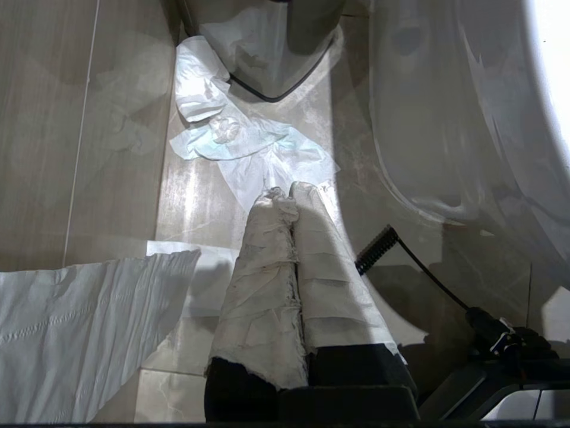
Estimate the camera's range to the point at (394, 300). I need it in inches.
~26.4 in
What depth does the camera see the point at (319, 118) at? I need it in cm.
~67.5 cm
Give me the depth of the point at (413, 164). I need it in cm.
~62.0 cm
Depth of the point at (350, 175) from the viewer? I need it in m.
~0.675 m
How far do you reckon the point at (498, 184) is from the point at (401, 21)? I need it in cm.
~38.7 cm
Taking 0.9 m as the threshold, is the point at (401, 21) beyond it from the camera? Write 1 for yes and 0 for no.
0
